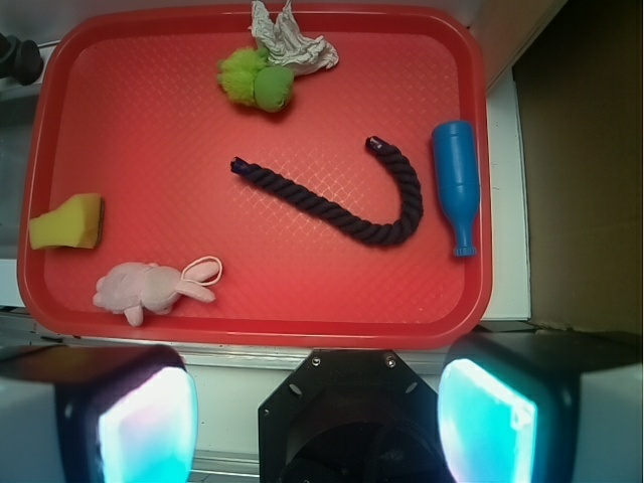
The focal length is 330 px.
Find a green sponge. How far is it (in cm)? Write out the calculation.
Location: (67, 222)
Edge pixels: (29, 221), (102, 221)
Apparent size = 102 − 29 = 73 px
Real size ≈ 6.1 cm
Distance from the camera = focal length × real size ÷ apparent size = 330 × 6.1 ÷ 73 = 27.6 cm
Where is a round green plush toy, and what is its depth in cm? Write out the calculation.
Location: (256, 81)
Edge pixels: (248, 105), (264, 48)
Apparent size = √((264 − 248)² + (105 − 48)²) = 59 px
Real size ≈ 5.1 cm
Distance from the camera = focal length × real size ÷ apparent size = 330 × 5.1 ÷ 59 = 28.5 cm
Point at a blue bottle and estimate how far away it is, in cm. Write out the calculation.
Location: (455, 180)
Edge pixels: (451, 122), (466, 257)
Apparent size = √((466 − 451)² + (257 − 122)²) = 136 px
Real size ≈ 11.4 cm
Distance from the camera = focal length × real size ÷ apparent size = 330 × 11.4 ÷ 136 = 27.7 cm
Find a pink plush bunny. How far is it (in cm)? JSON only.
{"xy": [151, 285], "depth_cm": 26.3}
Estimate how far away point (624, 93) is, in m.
0.18
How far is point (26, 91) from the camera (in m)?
0.32
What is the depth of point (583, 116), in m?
0.22
